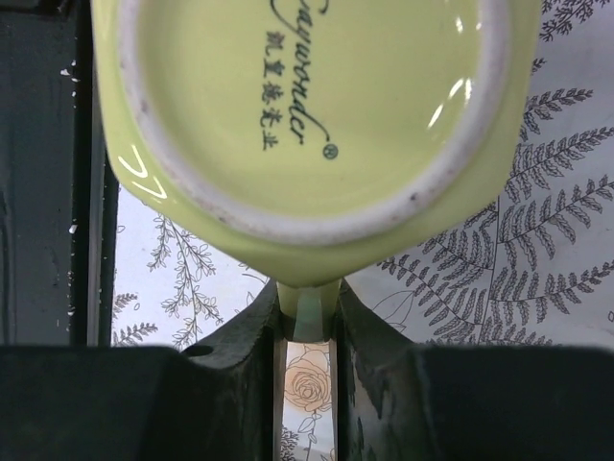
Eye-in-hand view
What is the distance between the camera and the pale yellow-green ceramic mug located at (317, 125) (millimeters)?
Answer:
Maybe 70 mm.
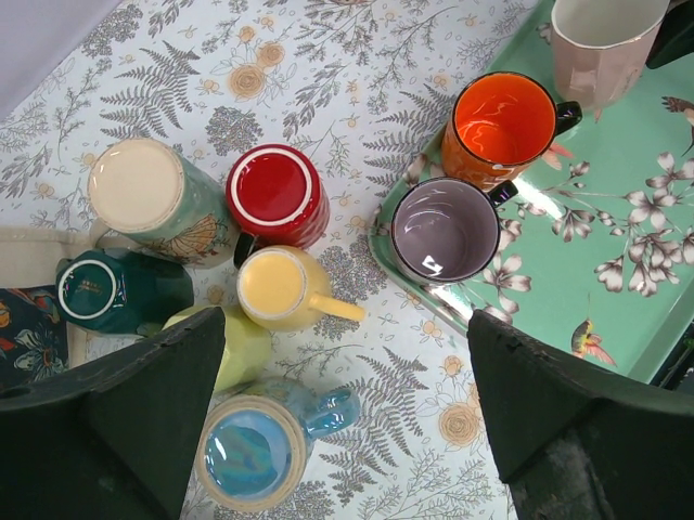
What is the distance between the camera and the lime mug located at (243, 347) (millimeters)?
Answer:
Maybe 342 mm.
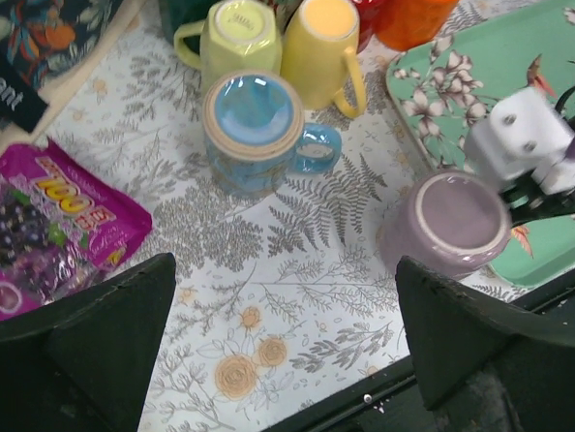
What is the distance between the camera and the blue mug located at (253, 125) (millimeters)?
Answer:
Maybe 300 mm.
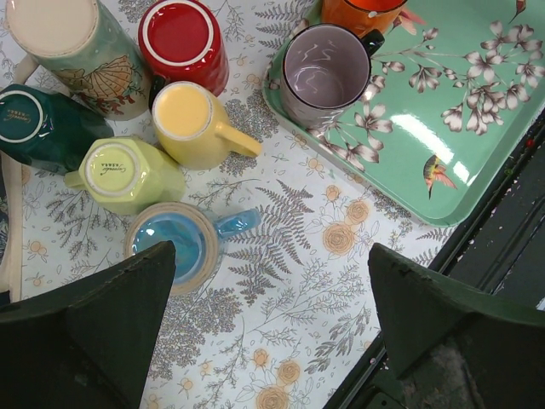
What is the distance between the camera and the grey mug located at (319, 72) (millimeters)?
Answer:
Maybe 406 mm.
